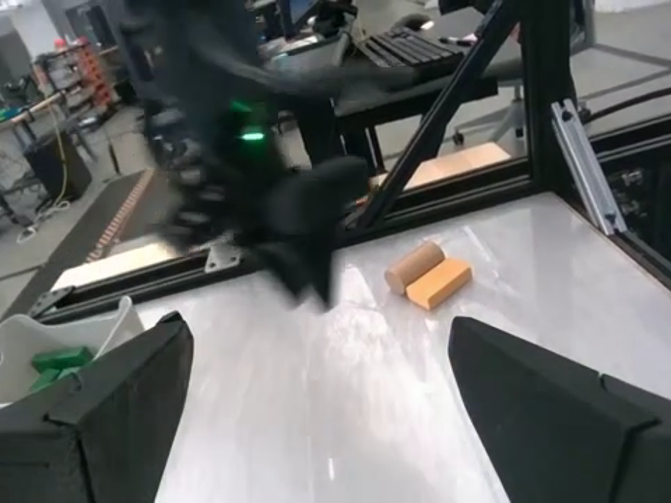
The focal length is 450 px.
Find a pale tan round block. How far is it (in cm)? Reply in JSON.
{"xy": [414, 261], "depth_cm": 46.4}
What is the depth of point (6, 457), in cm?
4.5
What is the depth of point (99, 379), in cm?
7.2
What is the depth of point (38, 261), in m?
3.227
